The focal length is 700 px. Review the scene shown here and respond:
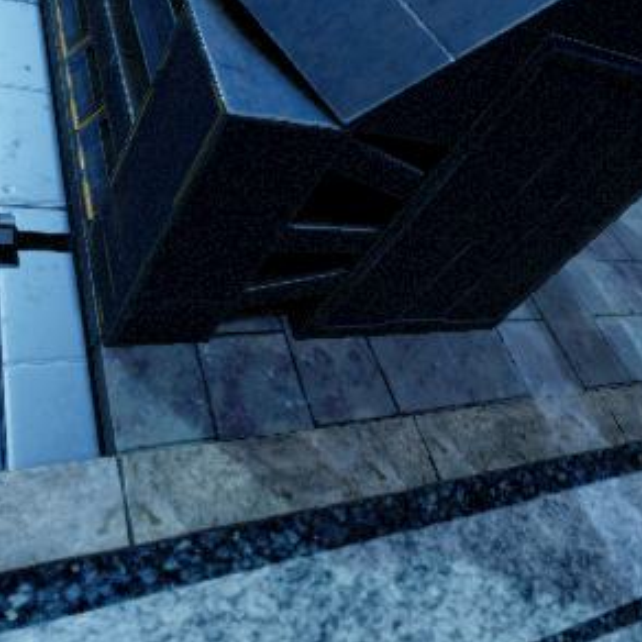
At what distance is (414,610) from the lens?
267cm

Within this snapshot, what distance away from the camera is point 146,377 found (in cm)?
262

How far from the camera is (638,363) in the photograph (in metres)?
4.16

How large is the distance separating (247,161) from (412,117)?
0.51 m

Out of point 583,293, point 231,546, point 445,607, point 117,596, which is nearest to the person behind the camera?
point 117,596

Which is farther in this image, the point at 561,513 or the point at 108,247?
the point at 561,513

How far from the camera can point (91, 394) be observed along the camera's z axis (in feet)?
8.78

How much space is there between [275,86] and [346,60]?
8.5 inches

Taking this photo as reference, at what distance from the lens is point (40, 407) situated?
2561mm

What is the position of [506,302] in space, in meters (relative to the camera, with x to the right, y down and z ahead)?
(0.89, -0.12, 3.45)

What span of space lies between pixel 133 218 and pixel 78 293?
65 centimetres

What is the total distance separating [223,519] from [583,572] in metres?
1.56

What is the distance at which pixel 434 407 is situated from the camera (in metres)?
3.21

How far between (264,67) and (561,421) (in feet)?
7.76

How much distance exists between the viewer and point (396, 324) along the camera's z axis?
3.25 metres

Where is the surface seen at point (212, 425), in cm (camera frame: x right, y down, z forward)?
(-39, 34, 265)

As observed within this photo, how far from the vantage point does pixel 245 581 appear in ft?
8.08

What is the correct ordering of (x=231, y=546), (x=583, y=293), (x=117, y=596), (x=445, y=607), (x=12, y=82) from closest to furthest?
1. (x=117, y=596)
2. (x=231, y=546)
3. (x=445, y=607)
4. (x=12, y=82)
5. (x=583, y=293)

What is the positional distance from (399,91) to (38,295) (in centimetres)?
167

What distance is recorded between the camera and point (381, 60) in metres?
1.89

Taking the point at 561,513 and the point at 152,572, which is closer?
the point at 152,572

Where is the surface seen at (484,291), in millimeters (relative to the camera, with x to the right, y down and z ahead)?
(745, -165, 3254)

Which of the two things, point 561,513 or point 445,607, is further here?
point 561,513
